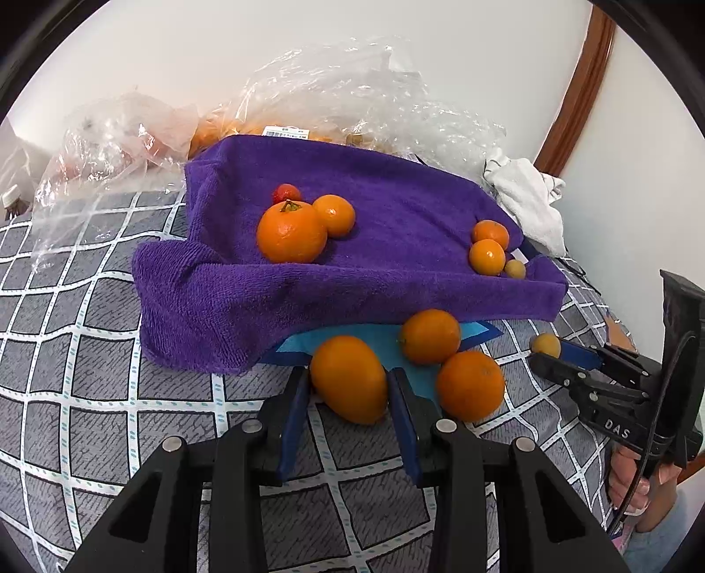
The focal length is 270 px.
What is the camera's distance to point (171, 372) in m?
0.10

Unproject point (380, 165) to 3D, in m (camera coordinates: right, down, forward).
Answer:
(0.037, -0.161, 0.280)

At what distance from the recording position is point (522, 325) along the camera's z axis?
0.20 meters

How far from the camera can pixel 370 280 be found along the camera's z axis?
130 mm

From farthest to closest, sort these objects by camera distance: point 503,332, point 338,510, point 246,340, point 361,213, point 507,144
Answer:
point 507,144, point 361,213, point 503,332, point 246,340, point 338,510

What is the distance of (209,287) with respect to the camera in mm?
99

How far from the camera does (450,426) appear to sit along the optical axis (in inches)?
2.93

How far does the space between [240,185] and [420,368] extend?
194mm

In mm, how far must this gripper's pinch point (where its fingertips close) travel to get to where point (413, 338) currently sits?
39

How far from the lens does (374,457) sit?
10.7 cm

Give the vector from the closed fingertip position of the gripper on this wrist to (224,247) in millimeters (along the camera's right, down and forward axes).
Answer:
(-70, -68, 10)

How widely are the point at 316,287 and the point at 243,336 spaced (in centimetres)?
3.9

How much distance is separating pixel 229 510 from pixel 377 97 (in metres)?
0.46

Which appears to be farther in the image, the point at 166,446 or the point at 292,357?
the point at 292,357

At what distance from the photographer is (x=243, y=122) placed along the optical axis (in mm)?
261

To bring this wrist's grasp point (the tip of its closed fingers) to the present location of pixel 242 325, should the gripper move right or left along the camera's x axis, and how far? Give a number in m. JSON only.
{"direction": "left", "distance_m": 0.045}

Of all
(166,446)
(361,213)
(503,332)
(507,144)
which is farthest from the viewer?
(507,144)

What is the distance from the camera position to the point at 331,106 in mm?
305

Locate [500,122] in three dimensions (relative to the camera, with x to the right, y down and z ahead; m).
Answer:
(0.330, -0.396, 0.418)

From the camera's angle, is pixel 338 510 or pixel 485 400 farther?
pixel 485 400

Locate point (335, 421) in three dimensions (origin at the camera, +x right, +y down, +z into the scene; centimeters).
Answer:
(-0.6, 5.1, 11.3)

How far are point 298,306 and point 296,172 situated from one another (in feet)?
0.59

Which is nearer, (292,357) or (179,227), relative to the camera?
(292,357)

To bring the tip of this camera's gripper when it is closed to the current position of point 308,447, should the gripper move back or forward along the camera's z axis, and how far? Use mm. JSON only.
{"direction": "back", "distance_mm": 29}

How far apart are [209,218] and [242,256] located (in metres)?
0.03

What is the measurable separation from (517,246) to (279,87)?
362 millimetres

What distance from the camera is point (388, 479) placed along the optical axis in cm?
10.1
